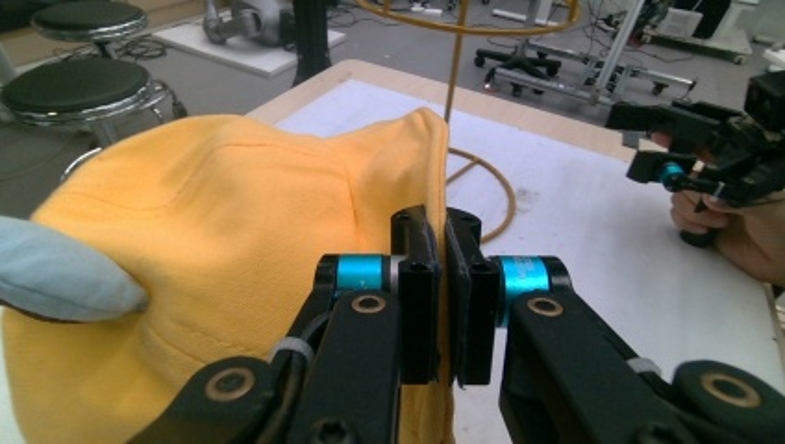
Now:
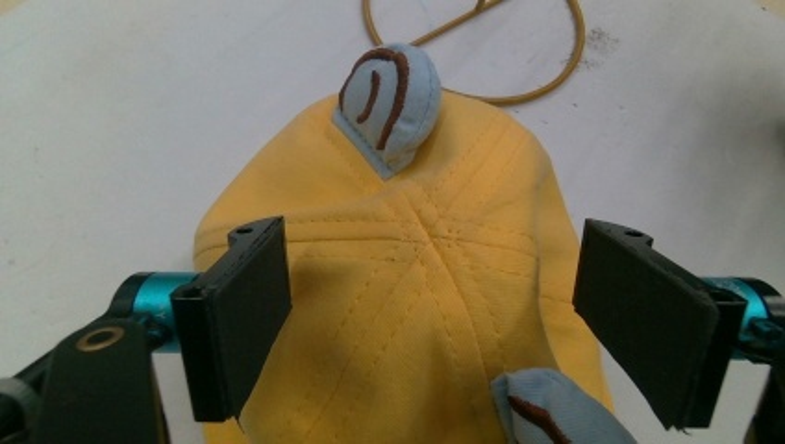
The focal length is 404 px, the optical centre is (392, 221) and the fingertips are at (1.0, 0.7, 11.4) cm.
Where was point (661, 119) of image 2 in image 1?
[585, 238]
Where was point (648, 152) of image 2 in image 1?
[584, 261]
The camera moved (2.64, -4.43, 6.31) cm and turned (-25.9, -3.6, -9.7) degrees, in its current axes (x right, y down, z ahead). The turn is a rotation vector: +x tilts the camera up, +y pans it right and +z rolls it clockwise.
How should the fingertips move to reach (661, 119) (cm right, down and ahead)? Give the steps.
Same point in image 1: (585, 238)
Lens distortion: small
Corrected for the turn = (585, 238) rotated by (25.9, 3.6, 9.7) degrees = (643, 84)
Parallax in y = 84 − 119 = -35 px
Pixels from centre = 84 − 221 = -137 px
Depth = (focal length × move down − pixels from centre × move ahead) ÷ parallax = (404 × (-4.43) − (-137) × 6.31) ÷ (-35) = (-1789.72 − (-864.47)) ÷ (-35) = -925.25 ÷ (-35) = 26.4 cm
Right of the camera ≈ 17.8 cm
Down from the camera ≈ -6.8 cm
From the fingertips = (right, down, depth) − fingertips = (17.8, -6.8, 26.4) − (1.0, 0.7, 11.4) = (16.8, -7.5, 15.0) cm
Between the fingers? no
